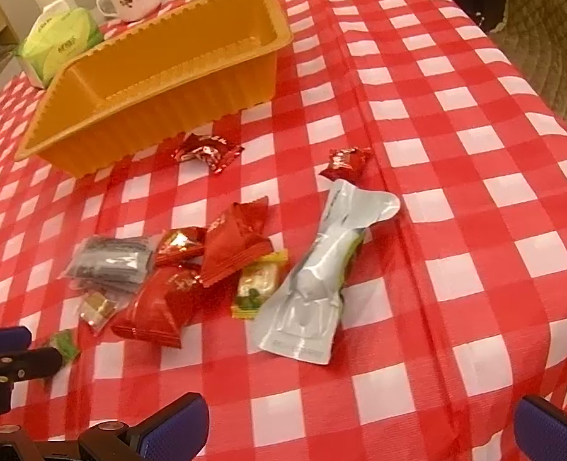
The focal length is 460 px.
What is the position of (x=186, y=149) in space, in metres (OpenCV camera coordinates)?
(-0.082, -0.068, 0.389)

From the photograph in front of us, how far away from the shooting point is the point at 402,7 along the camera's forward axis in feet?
1.620

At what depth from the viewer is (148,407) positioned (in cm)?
25.6

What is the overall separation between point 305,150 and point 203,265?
13.1 centimetres

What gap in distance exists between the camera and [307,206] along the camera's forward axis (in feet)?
1.059

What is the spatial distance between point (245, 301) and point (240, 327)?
0.016 metres

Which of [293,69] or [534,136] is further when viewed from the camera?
[293,69]

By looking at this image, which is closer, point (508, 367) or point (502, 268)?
point (508, 367)

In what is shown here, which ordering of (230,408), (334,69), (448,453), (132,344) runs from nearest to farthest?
(448,453) < (230,408) < (132,344) < (334,69)

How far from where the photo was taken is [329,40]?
47.2cm

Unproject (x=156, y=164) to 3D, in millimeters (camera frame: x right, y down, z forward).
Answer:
(-115, -61, 414)

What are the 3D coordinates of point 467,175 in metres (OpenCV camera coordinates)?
(0.122, -0.039, 0.297)

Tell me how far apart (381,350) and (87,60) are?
50.4cm

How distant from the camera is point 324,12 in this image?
52.2 cm

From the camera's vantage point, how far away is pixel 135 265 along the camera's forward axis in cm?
31.4

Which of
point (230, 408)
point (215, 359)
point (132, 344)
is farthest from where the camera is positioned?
point (132, 344)

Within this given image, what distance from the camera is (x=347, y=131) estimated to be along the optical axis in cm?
36.3

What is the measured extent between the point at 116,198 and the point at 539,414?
14.83 inches

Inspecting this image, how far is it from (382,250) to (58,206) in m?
0.333

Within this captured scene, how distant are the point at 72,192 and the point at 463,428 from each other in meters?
0.412

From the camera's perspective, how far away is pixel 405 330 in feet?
0.788

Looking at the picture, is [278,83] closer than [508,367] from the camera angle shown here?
No

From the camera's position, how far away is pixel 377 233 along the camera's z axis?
0.941ft
